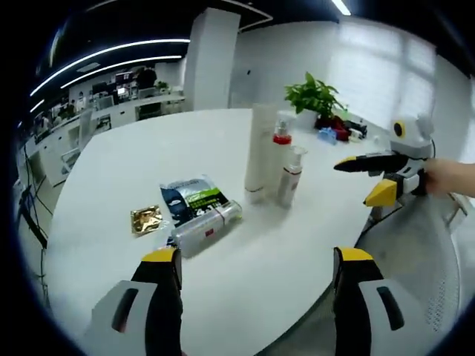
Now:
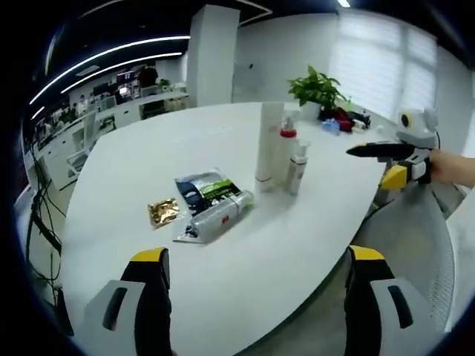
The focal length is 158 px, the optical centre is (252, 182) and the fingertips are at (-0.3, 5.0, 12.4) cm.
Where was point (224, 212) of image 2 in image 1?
[208, 224]
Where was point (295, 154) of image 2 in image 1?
[289, 163]
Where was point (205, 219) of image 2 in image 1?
[187, 232]
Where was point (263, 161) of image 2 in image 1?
[254, 170]
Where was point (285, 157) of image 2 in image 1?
[278, 166]
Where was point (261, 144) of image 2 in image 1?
[252, 152]
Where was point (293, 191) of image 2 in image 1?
[286, 203]
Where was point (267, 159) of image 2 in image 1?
[258, 167]
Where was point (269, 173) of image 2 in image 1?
[260, 183]
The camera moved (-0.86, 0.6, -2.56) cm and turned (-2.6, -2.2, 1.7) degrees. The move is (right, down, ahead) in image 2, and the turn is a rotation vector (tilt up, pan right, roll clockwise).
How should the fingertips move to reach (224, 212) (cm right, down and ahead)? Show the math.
Match in image 1: (208, 224)
Lens distortion: small
Corrected for the turn = (208, 224) rotated by (2.6, 2.2, -1.7) degrees = (216, 217)
Parallax in x = 216 - 224 = -8 px, too small to triangulate
Estimated depth ~ 25.3 cm
Right of the camera ~ -4.7 cm
Down from the camera ~ 4.9 cm
From the fingertips = (right, down, depth) - fingertips = (-4.7, 4.9, 25.3) - (-0.3, 5.0, 12.4) = (-4.4, -0.1, 12.9) cm
Would the fingertips close on that exact spot? no
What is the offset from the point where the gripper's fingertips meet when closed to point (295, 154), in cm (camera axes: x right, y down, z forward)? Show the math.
Match in image 1: (289, 163)
Lens distortion: small
Corrected for the turn = (289, 163) rotated by (2.6, 2.2, -1.7) degrees = (295, 154)
Parallax in x = 295 - 295 = 0 px, too small to triangulate
Estimated depth ~ 28.8 cm
Right of the camera ~ 8.1 cm
Down from the camera ~ -5.3 cm
From the fingertips = (right, down, depth) - fingertips = (8.1, -5.3, 28.8) - (-0.3, 5.0, 12.4) = (8.4, -10.3, 16.4) cm
Would the fingertips close on that exact spot? no
